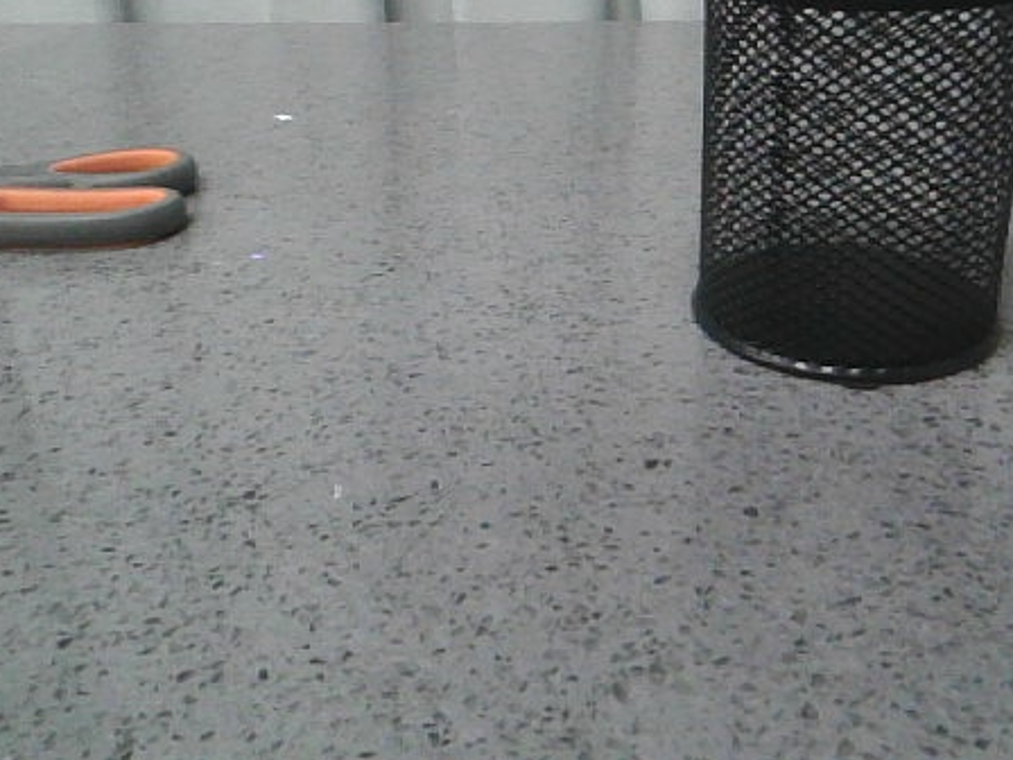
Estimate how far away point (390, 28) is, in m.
0.712
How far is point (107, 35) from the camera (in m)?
0.675
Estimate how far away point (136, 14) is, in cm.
70.8
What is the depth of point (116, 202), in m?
0.373
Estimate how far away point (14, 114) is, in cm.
68.5
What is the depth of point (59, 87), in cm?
69.1
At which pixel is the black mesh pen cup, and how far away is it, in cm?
(864, 141), 24.9 cm
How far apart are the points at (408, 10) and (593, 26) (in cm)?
12.5
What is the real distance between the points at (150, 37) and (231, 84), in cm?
5.7
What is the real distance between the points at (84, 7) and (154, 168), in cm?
32.2
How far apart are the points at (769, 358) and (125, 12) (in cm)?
57.2
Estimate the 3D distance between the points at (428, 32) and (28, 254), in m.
0.406
